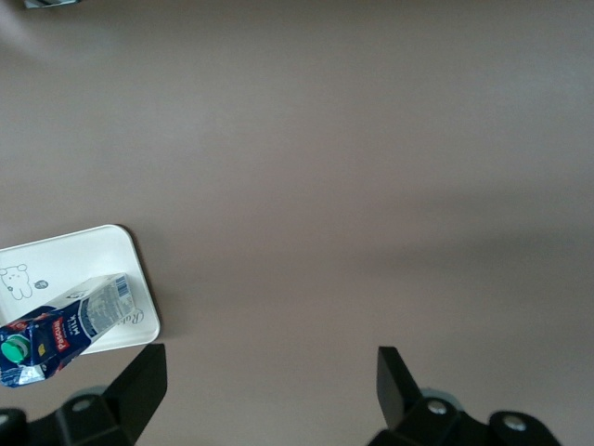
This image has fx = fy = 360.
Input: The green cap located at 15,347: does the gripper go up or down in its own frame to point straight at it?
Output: Down
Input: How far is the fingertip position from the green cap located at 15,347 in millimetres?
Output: Roughly 442 mm
